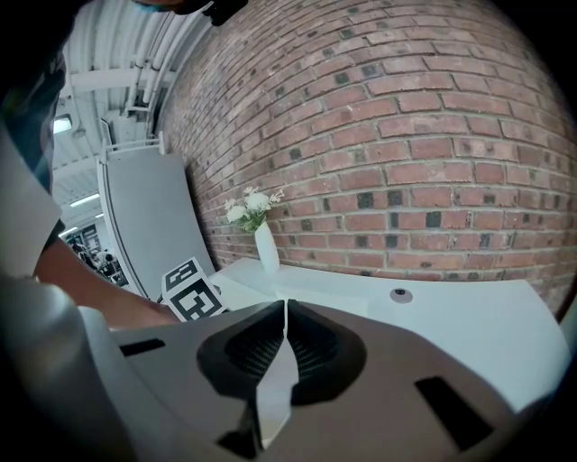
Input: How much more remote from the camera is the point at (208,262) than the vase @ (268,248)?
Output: Approx. 39.3 centimeters.
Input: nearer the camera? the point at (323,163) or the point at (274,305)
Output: The point at (274,305).
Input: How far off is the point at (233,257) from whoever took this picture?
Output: Approx. 82.5 centimeters.
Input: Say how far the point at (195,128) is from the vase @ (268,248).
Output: Approx. 90.5 centimeters.
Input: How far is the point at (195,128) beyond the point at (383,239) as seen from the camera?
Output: Approx. 31.4 centimeters.
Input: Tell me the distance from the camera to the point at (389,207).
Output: Approx. 29.9 centimeters.
